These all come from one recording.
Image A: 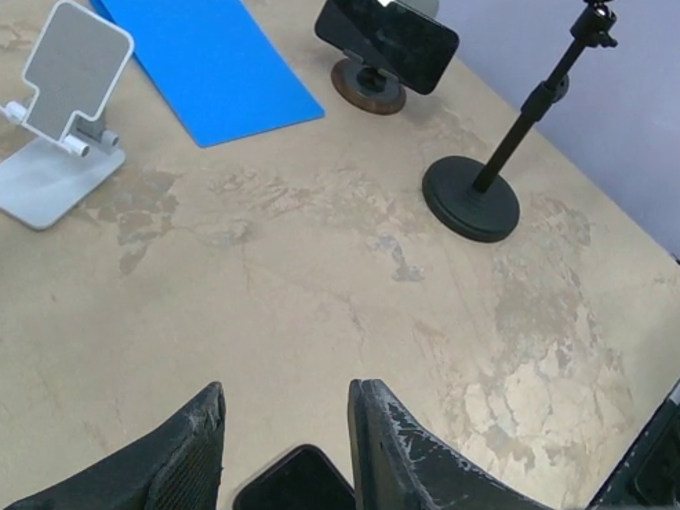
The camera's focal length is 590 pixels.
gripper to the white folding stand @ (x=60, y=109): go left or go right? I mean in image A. Going by the photo, left.
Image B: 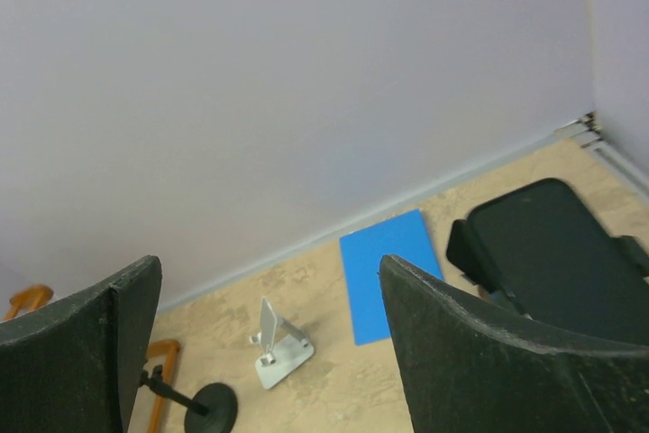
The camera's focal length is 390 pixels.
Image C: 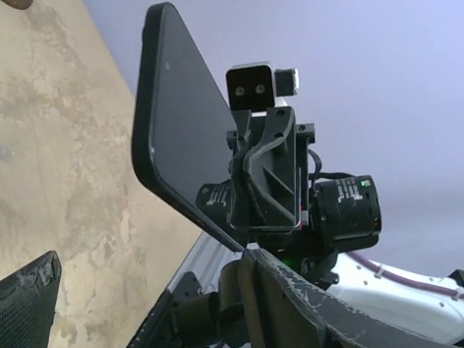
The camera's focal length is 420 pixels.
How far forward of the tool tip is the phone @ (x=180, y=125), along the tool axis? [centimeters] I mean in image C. 4 centimetres ahead.
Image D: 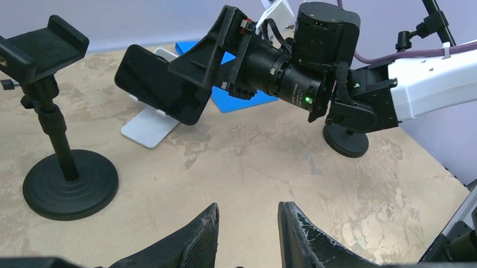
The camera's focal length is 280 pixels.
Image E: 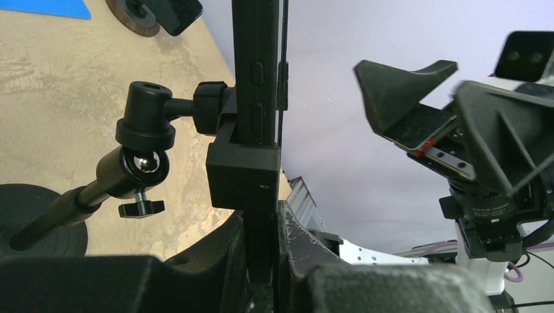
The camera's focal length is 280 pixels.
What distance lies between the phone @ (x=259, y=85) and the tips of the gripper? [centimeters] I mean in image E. 8 centimetres, roughly.
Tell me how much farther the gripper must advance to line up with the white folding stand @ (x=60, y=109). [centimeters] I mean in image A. About 30 centimetres, forward only.
